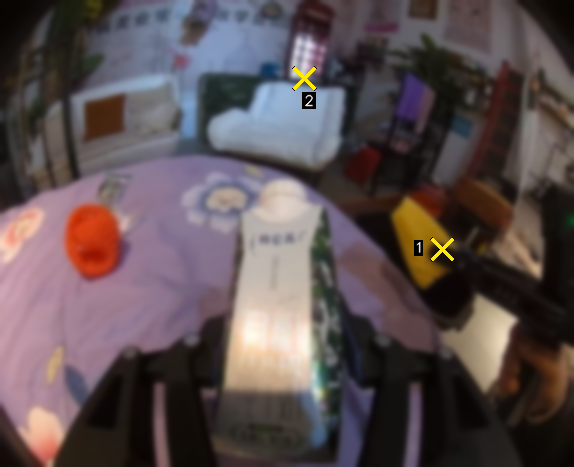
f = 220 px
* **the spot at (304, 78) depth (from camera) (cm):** 222.6
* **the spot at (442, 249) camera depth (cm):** 16.3
